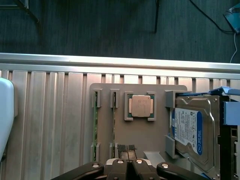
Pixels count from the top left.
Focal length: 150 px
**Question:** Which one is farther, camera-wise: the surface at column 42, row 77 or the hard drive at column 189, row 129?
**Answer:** The surface at column 42, row 77 is the more distant one.

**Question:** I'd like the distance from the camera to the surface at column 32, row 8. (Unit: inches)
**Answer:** 45.9in, roughly.

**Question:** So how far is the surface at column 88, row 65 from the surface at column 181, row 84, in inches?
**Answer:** The distance is about 8.1in.

